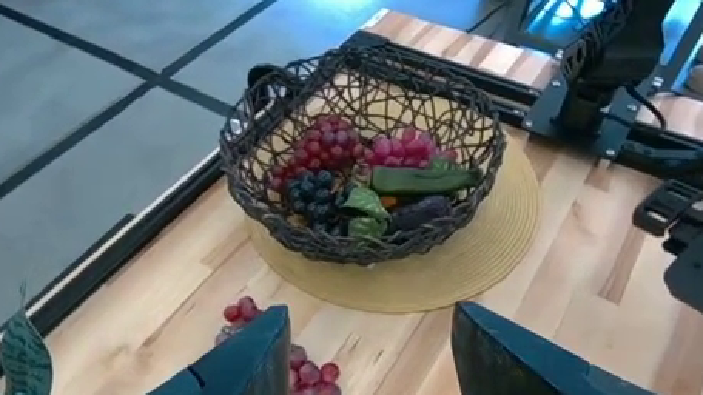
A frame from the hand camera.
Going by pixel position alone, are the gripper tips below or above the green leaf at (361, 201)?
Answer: Below.
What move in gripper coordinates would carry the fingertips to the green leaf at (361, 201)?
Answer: Right 0.026 meters, down 0.082 meters, forward 0.394 meters.
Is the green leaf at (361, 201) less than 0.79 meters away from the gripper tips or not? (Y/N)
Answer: Y.
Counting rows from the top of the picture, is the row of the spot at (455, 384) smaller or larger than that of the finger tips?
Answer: Larger.
